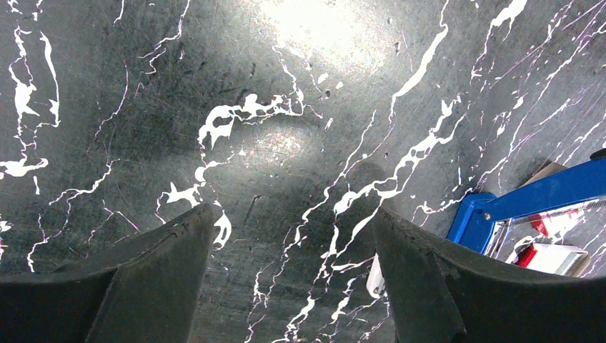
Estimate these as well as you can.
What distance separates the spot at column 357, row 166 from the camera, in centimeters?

21.3

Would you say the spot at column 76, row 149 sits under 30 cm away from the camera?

yes

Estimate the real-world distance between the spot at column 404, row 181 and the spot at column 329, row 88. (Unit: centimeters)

9.5

